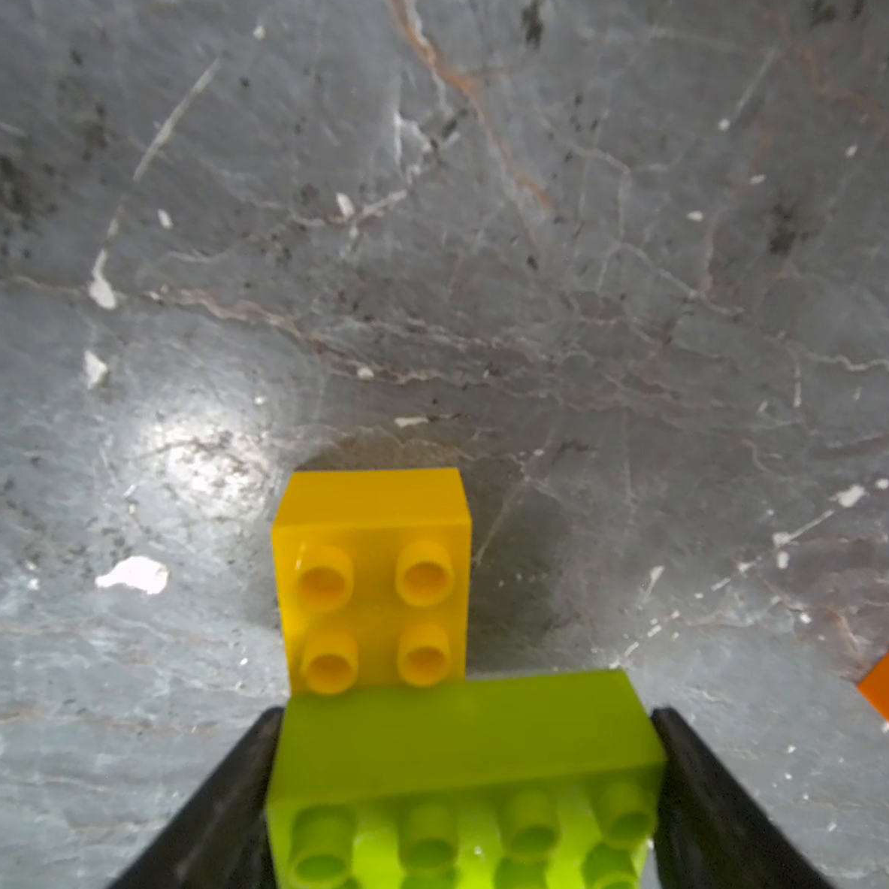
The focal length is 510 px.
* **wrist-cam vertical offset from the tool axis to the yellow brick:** up: 3 cm
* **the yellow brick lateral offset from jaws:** left: 2 cm
